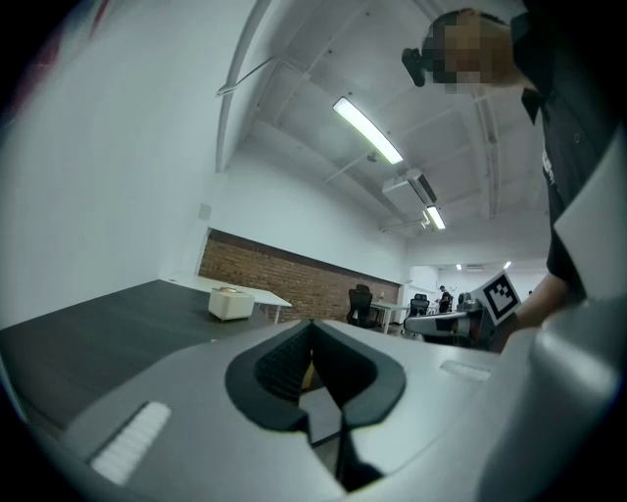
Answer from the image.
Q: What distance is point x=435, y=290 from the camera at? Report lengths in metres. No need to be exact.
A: Approximately 5.28 m.
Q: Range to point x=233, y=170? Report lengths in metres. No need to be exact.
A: About 1.87 m from the camera.
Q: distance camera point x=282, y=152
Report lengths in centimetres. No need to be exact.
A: Point x=282, y=152 sits about 230 cm away.
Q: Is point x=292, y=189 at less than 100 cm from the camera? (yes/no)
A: no
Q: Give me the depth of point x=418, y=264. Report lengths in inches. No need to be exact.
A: Point x=418, y=264 sits about 163 in away.
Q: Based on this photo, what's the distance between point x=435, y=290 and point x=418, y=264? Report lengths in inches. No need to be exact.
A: They're about 105 in apart.
